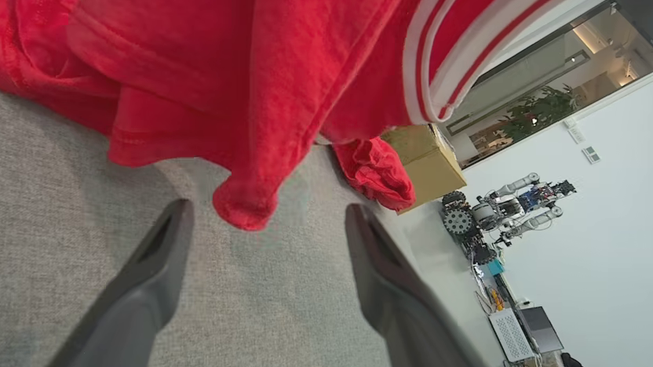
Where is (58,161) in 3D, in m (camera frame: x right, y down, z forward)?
(-0.115, -0.010, 0.149)

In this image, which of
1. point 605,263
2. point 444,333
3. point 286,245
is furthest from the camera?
point 605,263

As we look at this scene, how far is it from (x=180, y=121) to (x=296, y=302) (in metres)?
0.162

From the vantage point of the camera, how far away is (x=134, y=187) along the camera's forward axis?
0.590 ft

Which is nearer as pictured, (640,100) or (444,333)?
(444,333)

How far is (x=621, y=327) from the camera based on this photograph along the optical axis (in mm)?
2674

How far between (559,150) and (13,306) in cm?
358.6

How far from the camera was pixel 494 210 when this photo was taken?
2.852 metres

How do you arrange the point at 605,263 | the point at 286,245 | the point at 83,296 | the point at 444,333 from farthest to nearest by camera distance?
1. the point at 605,263
2. the point at 286,245
3. the point at 83,296
4. the point at 444,333

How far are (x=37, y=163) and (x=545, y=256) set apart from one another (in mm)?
3295

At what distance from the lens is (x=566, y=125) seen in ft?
10.670

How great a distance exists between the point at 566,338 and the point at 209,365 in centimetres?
318.3

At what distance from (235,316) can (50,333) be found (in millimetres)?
100

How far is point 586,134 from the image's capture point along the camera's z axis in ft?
10.371

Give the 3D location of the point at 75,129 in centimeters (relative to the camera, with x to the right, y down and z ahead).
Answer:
(-11.6, -2.5, 16.3)

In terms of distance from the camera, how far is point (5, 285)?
0.378ft

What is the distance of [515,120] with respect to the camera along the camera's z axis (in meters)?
3.986

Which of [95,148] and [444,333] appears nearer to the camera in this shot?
[444,333]

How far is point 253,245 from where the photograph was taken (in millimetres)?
245

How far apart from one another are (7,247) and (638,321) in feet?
11.003

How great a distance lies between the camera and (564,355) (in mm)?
2511

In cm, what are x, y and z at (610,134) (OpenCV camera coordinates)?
(199.9, -34.6, 309.5)

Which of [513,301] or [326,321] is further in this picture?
[513,301]
